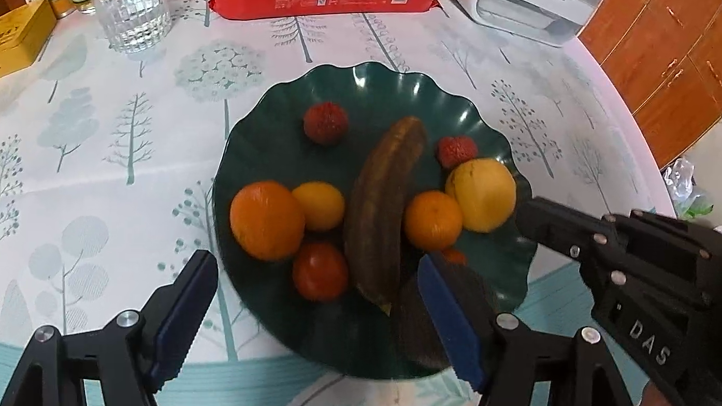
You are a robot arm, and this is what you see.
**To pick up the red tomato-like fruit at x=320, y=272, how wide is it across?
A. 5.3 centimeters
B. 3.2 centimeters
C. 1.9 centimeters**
B.

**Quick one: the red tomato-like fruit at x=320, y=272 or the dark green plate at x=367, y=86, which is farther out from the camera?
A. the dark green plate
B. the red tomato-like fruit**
A.

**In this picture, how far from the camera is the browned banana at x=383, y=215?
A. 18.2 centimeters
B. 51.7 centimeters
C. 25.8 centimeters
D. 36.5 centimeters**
A.

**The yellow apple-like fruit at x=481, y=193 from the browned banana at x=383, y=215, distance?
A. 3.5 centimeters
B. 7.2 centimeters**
B.

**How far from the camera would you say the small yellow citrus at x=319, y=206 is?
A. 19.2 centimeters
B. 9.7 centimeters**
A.

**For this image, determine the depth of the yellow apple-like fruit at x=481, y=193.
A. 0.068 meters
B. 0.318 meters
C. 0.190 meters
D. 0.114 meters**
C.

